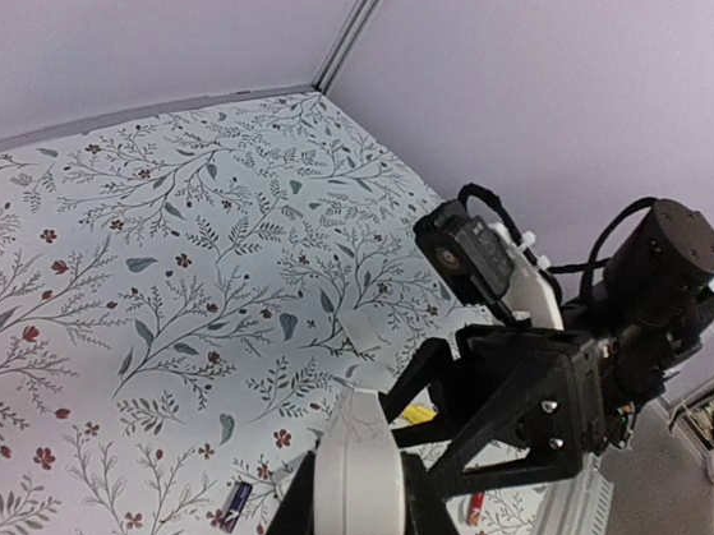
Prompt: depth of the surface at (563, 174)
(A) 684 mm
(B) 315 mm
(C) 145 mm
Response: (A) 684 mm

Prompt: depth of the surface at (256, 377)
(A) 713 mm
(B) 107 mm
(C) 202 mm
(D) 379 mm
Response: (D) 379 mm

Prompt: depth of the surface at (500, 241)
(A) 214 mm
(B) 372 mm
Response: (A) 214 mm

Prompt: depth of the surface at (644, 116)
(A) 1464 mm
(B) 913 mm
(C) 570 mm
Response: (C) 570 mm

Prompt: depth of the surface at (411, 133)
(A) 1643 mm
(B) 201 mm
(C) 816 mm
(D) 405 mm
Response: (C) 816 mm

Prompt: depth of the surface at (151, 405)
(A) 1451 mm
(B) 674 mm
(C) 313 mm
(D) 145 mm
Response: (C) 313 mm

Prompt: What distance separates the surface at (33, 183) from the camera?
(A) 616 mm
(B) 370 mm
Response: (B) 370 mm

